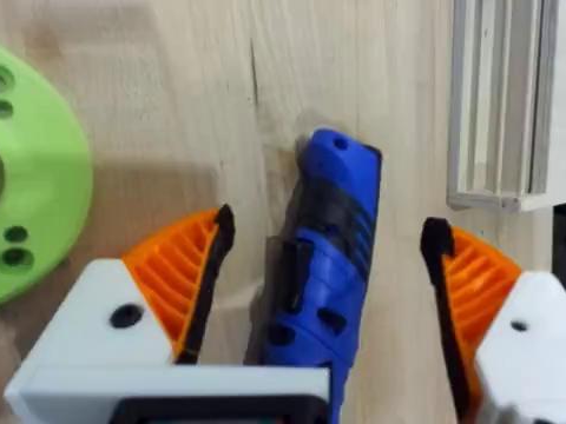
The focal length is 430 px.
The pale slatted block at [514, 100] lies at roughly 27.8 cm from the camera.
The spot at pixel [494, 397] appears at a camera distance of 12.0 cm.
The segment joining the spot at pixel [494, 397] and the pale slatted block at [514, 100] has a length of 22.5 cm.
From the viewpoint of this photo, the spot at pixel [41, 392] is 12.2 cm away.
